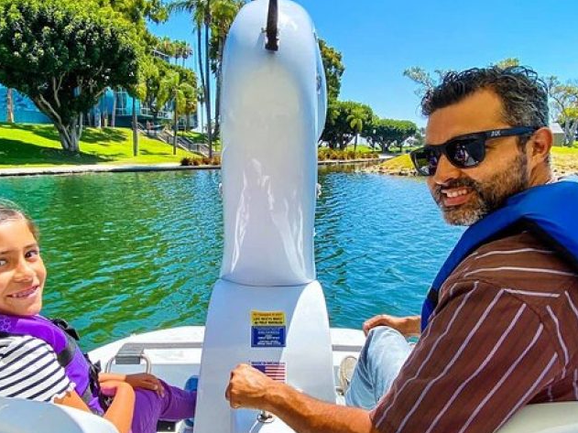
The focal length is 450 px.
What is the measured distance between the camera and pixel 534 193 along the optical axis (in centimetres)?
95

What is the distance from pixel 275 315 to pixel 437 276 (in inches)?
26.8

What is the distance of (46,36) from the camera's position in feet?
69.9

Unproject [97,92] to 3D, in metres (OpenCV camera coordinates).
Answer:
(-10.98, -7.14, 25.24)

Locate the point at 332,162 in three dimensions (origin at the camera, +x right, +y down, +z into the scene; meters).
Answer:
(3.34, -4.14, 34.31)

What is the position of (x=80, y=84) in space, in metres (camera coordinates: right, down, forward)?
(-11.55, -7.29, 24.31)

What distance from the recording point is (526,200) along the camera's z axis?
0.95 meters

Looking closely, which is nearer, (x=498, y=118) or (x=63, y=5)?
(x=498, y=118)

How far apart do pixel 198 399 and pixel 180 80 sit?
39184 millimetres

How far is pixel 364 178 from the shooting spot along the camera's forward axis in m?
23.7

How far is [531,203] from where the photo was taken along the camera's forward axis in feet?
3.03

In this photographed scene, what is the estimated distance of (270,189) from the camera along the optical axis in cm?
163

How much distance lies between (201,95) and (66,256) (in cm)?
3435

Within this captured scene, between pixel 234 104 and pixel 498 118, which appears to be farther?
pixel 234 104

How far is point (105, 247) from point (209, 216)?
325cm

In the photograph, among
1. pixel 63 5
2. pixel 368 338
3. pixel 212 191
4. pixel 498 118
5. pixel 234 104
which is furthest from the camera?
pixel 63 5

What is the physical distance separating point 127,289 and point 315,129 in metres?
4.96

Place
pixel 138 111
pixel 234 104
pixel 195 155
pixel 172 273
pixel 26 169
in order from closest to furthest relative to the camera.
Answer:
pixel 234 104, pixel 172 273, pixel 26 169, pixel 195 155, pixel 138 111

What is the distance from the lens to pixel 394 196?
55.0 feet

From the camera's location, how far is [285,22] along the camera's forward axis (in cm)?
152

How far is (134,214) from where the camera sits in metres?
10.7

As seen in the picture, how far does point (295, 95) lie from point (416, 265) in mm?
6620

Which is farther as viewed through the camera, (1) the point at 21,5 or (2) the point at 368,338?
(1) the point at 21,5
